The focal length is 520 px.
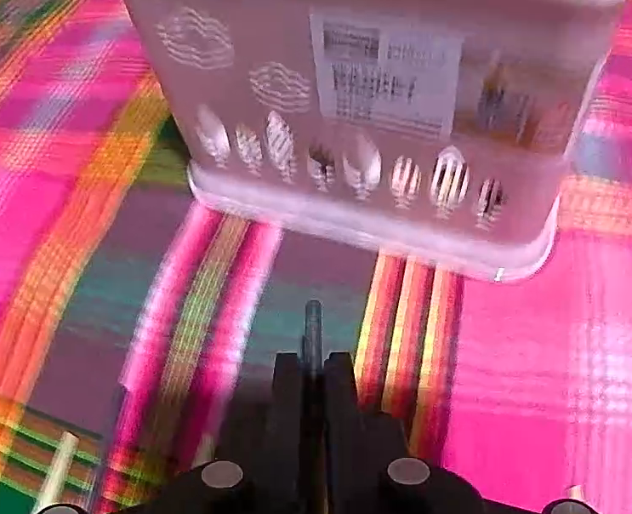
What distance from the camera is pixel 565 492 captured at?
0.130 meters

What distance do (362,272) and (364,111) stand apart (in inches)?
2.39

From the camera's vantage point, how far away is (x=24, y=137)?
9.79 inches

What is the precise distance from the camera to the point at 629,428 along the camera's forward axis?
13.7cm

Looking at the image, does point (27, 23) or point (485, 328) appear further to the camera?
point (27, 23)

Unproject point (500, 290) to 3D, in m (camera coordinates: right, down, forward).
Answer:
(0.062, 0.012, 0.170)

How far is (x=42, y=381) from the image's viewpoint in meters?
0.169

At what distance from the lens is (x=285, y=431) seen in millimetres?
93

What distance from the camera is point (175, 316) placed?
0.179 metres

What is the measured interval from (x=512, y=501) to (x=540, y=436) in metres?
0.022

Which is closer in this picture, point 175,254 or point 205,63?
point 205,63

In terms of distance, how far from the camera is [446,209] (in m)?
0.163

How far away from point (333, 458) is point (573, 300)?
116 millimetres

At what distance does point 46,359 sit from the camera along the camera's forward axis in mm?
174

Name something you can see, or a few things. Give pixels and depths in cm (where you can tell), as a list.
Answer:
- pink divided utensil holder (379, 52): 12.0 cm
- thin dark chopstick (313, 324)

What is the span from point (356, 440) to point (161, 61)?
0.127 m

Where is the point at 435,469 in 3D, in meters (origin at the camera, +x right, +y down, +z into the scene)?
(0.020, 0.036, 0.082)

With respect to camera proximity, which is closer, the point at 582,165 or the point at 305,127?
the point at 305,127
